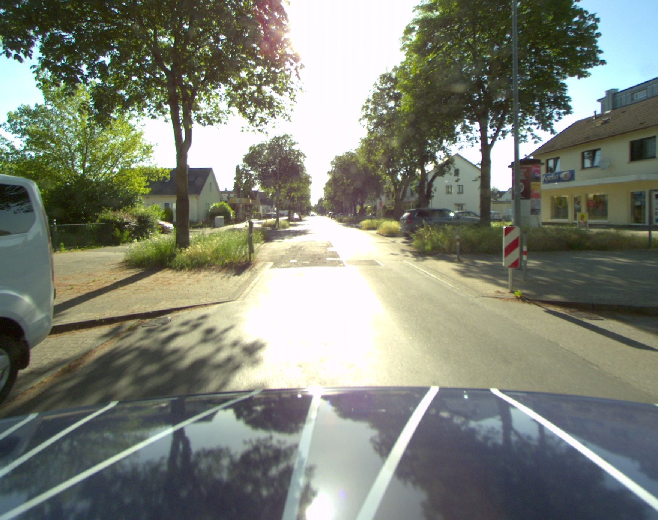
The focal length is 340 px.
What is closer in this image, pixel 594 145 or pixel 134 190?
pixel 134 190

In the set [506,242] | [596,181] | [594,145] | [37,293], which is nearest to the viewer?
[37,293]

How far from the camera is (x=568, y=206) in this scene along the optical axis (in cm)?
2714

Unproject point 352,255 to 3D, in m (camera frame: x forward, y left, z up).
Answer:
(13.43, -0.88, 0.22)

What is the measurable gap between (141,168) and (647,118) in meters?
33.1

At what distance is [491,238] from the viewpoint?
41.1ft

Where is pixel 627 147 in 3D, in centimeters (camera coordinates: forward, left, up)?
(2122, -1866, 711)

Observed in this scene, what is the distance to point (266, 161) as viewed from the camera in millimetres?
37308

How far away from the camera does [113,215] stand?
54.5ft

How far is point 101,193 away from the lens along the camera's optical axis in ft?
63.8

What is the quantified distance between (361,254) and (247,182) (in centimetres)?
2658

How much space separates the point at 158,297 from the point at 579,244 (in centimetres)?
1361

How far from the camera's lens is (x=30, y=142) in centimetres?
1738

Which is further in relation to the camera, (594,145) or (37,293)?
(594,145)

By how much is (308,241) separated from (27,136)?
55.3 ft

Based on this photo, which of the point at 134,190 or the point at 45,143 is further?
the point at 134,190

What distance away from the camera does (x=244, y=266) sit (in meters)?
10.6

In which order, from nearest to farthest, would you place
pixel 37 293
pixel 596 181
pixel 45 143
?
1. pixel 37 293
2. pixel 45 143
3. pixel 596 181

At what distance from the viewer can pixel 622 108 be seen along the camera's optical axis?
25.6 metres

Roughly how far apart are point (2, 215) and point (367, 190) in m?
50.6

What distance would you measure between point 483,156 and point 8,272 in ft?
50.6

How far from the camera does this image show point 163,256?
958 cm

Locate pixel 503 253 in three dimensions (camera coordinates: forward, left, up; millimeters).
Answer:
(6397, -3175, 156)
